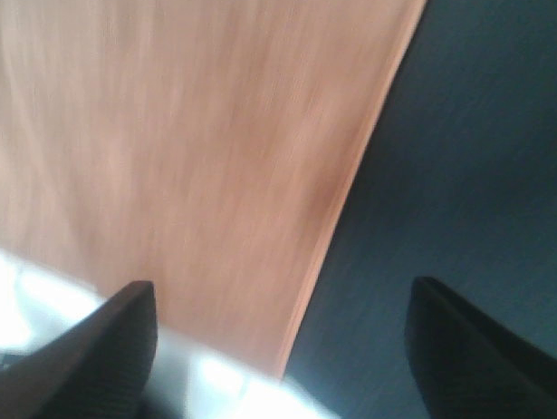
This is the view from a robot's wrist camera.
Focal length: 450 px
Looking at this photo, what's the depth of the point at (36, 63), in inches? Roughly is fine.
9 in.
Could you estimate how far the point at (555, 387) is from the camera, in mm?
72 mm.
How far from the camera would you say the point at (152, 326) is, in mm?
119 mm.
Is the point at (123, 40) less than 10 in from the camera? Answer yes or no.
Yes.
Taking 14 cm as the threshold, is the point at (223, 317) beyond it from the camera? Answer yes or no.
Yes.
